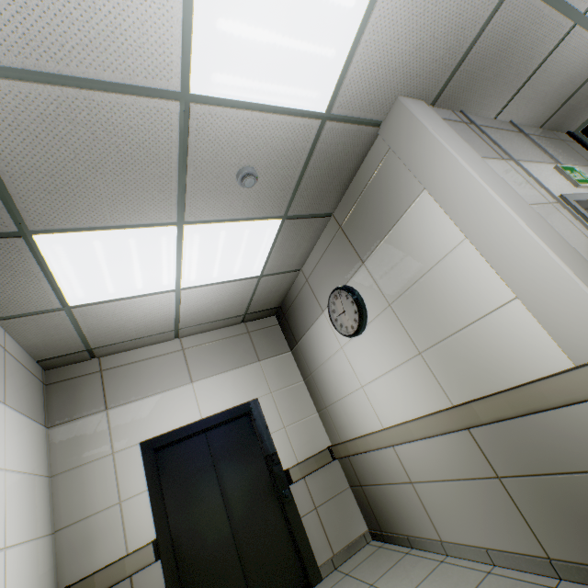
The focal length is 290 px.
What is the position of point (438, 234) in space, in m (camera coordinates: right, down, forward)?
(1.09, -0.45, 2.21)

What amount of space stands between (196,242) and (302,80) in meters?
1.55

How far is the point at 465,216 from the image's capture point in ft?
6.55

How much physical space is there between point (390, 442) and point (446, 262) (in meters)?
1.95

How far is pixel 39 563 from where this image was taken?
242 cm

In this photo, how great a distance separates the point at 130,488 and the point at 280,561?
6.23 ft

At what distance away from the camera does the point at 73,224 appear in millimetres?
2062

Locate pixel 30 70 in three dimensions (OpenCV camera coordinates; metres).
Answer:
(-1.20, -1.02, 1.34)

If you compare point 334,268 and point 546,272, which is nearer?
point 546,272

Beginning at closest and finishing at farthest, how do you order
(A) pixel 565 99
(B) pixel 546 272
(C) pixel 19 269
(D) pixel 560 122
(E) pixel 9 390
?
(B) pixel 546 272 → (C) pixel 19 269 → (E) pixel 9 390 → (A) pixel 565 99 → (D) pixel 560 122

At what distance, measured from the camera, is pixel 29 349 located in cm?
306

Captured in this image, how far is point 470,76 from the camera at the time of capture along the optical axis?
239 centimetres

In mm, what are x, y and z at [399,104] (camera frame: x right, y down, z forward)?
(813, -1466, 2271)

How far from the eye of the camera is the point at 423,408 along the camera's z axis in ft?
8.64

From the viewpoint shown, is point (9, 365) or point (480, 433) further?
point (9, 365)

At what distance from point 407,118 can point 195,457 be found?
13.8 ft

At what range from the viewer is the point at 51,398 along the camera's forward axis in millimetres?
3406

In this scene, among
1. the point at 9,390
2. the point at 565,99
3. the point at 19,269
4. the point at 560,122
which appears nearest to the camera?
the point at 19,269

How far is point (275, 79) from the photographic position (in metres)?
1.80

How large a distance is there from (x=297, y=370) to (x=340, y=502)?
70.0 inches

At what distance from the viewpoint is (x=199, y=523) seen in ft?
10.9

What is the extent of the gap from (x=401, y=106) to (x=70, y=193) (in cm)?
242

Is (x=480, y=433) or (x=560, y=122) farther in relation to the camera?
(x=560, y=122)
